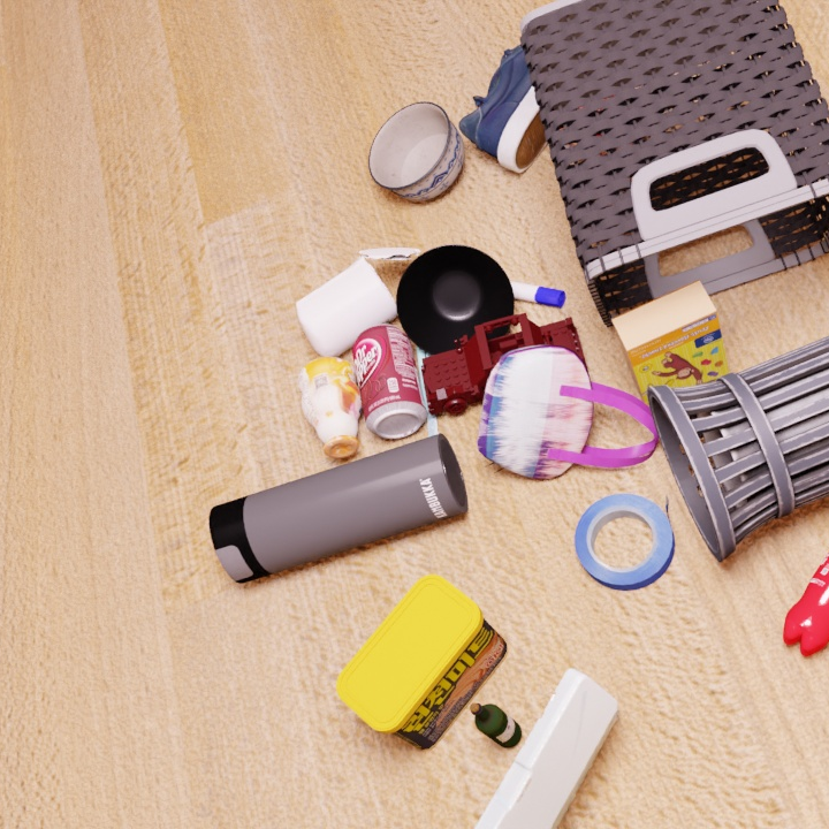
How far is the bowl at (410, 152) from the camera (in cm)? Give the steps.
Edges: (418, 102), (418, 202)
True span ≈ 11.8 cm
Apparent span = 202 - 102 = 100 px
Focal length ≈ 1060 px
Depth = focal length × true span / apparent span = 1060 × 11.8 / 100 = 125.1 cm
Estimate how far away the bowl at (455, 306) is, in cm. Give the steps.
Edges: (400, 323), (500, 266)
True span ≈ 12.3 cm
Apparent span = √((500 - 400)² + (323 - 266)²) = 115 px
Depth = focal length × true span / apparent span = 1060 × 12.3 / 115 = 113.4 cm
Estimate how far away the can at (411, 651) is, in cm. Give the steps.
Edges: (475, 602), (371, 728)
True span ≈ 14.3 cm
Apparent span = √((475 - 371)² + (728 - 602)²) = 163 px
Depth = focal length × true span / apparent span = 1060 × 14.3 / 163 = 93.0 cm
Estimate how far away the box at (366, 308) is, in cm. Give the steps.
Edges: (307, 339), (420, 250)
True span ≈ 15.9 cm
Apparent span = √((420 - 307)² + (339 - 250)²) = 144 px
Depth = focal length × true span / apparent span = 1060 × 15.9 / 144 = 117.0 cm
